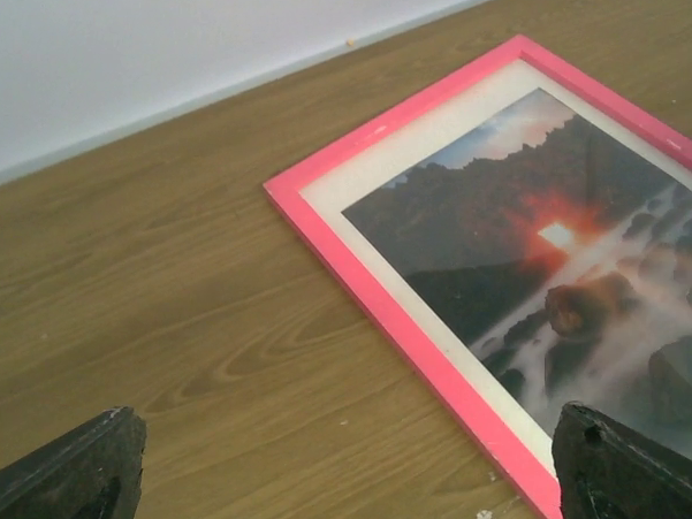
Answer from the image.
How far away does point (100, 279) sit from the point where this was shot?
about 0.39 m
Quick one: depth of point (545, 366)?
about 0.33 m
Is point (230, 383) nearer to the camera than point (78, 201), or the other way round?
point (230, 383)
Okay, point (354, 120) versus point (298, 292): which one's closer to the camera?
point (298, 292)
